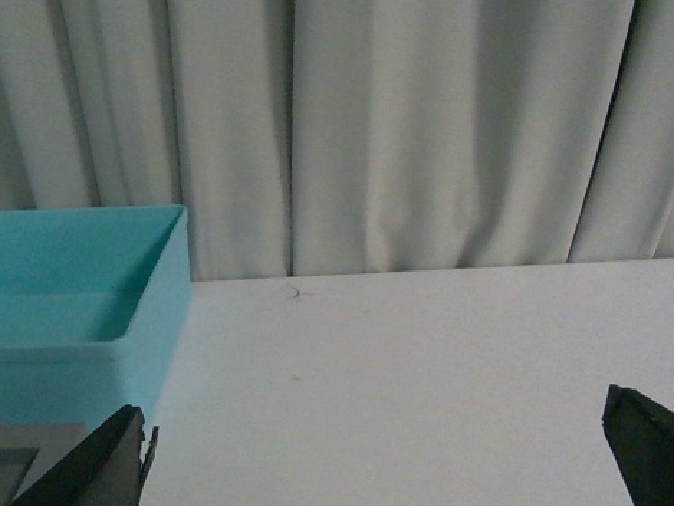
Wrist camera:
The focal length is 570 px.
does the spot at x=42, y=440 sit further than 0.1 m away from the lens yep
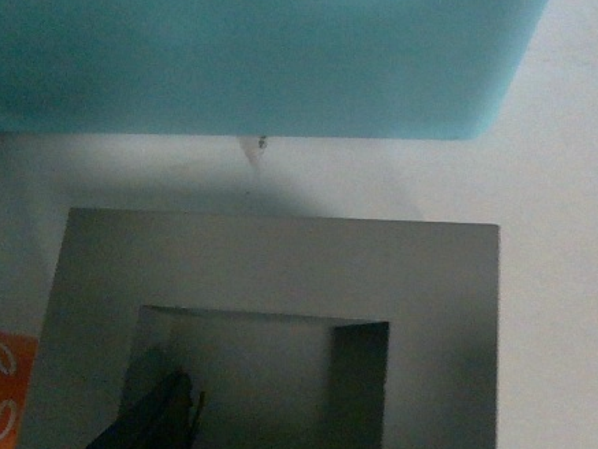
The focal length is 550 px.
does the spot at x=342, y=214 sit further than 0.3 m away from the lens nope
